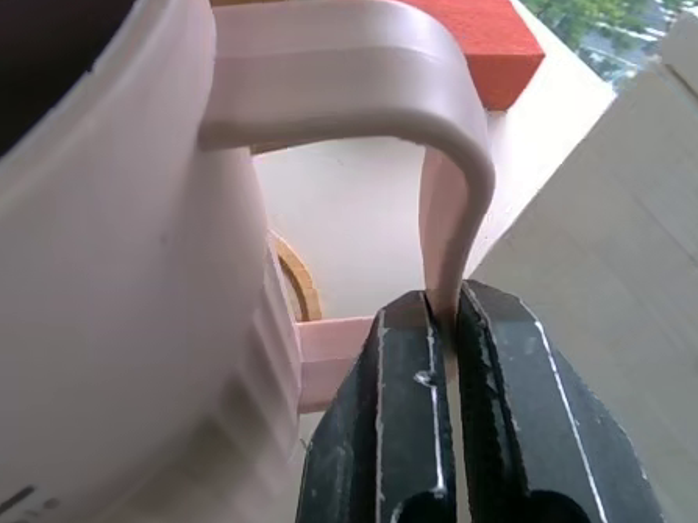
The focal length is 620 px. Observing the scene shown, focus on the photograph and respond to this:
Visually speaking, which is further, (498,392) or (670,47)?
(670,47)

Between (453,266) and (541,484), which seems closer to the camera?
(541,484)

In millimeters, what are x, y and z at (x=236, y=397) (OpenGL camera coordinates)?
(-17, -21, -96)

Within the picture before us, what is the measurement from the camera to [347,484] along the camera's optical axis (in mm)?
62

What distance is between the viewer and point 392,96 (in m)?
0.067

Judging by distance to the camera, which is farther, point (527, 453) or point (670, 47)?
point (670, 47)

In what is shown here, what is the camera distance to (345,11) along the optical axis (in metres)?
0.072

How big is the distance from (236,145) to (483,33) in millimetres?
352

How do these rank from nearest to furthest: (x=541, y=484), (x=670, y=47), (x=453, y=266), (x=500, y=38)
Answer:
(x=541, y=484), (x=453, y=266), (x=670, y=47), (x=500, y=38)

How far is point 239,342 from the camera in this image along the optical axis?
0.293 feet

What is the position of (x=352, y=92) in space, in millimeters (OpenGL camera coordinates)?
(0, 18, -67)

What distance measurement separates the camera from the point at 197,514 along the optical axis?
107 mm

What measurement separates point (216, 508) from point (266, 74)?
79mm

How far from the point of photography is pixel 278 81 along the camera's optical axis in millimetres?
66

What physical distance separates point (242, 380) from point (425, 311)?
3.1cm

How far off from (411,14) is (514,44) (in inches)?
13.28

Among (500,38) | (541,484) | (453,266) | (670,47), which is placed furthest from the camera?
(500,38)

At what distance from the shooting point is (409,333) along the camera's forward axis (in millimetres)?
80

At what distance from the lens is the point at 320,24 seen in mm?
71

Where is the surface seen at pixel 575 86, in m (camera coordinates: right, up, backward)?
(0.176, 0.136, -0.464)

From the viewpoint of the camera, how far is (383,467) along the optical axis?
0.200 ft

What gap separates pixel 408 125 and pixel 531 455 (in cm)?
3.7

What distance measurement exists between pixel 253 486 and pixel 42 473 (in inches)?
2.11
